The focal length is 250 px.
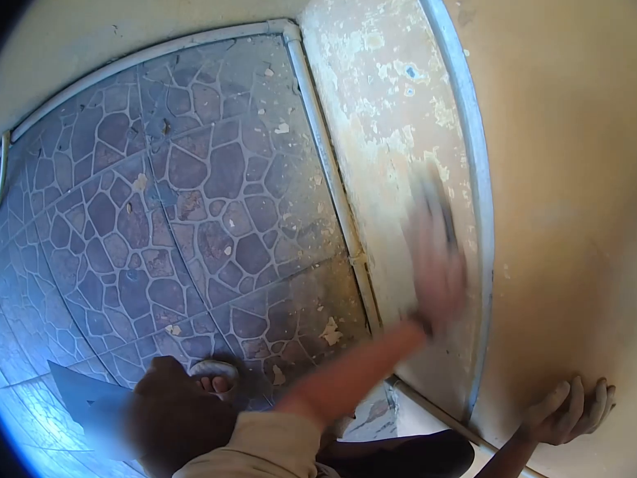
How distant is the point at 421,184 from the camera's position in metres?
0.273

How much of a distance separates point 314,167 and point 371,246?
0.578 feet

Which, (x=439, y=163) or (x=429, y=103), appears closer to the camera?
(x=429, y=103)

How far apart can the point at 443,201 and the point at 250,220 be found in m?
0.301

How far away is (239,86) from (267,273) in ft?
1.090

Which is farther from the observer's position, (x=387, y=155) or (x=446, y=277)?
(x=387, y=155)

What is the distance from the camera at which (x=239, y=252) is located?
0.417m

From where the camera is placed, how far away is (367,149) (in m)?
0.351

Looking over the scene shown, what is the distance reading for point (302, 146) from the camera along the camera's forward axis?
0.424 meters

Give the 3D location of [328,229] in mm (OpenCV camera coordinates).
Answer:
(18, -19, 474)

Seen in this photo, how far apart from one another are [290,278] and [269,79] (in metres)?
0.364

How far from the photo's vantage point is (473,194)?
0.749 feet

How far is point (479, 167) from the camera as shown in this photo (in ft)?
0.710

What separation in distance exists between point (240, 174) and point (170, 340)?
1.094 feet

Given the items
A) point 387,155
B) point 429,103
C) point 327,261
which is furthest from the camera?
point 327,261

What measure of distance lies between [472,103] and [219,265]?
0.428m

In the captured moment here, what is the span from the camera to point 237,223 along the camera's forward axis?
405mm

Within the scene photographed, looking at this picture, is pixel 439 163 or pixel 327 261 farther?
pixel 327 261

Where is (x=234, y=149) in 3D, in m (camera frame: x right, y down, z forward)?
(-0.139, -0.145, 0.378)

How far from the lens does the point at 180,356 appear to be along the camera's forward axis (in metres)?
0.396

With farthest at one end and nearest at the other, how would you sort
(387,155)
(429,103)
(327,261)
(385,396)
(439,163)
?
(385,396) > (327,261) > (387,155) > (439,163) > (429,103)

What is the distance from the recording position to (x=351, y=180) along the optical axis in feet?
1.394

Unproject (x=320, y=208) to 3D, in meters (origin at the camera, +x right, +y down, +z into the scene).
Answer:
(0.003, -0.055, 0.458)
